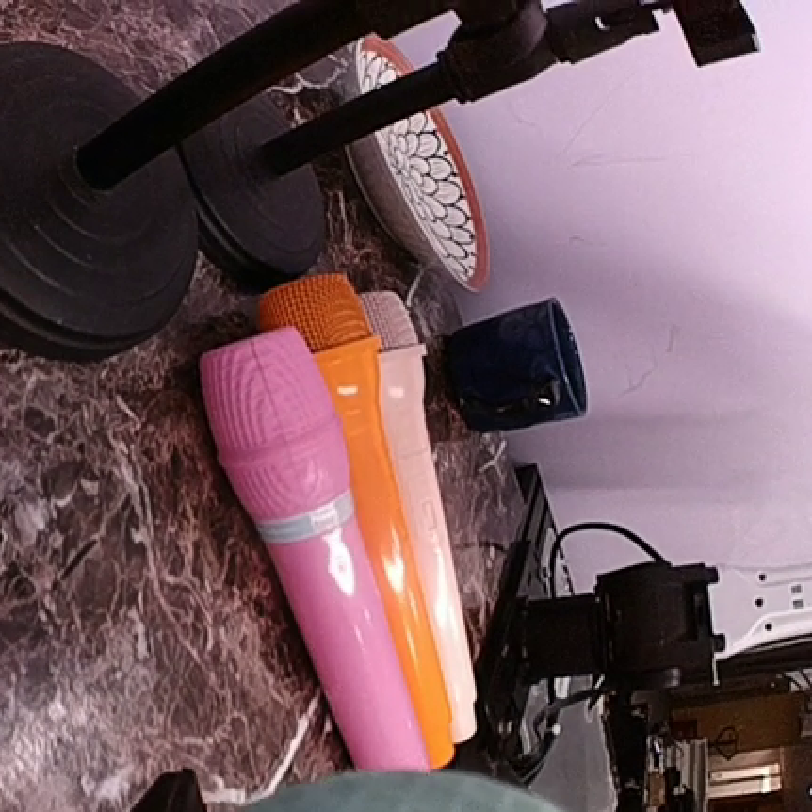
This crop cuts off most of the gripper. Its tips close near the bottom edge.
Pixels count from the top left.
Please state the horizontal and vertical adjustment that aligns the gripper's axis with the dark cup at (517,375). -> Right by 13.0 cm and down by 3.6 cm
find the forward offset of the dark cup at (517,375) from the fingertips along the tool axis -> 34.9 cm
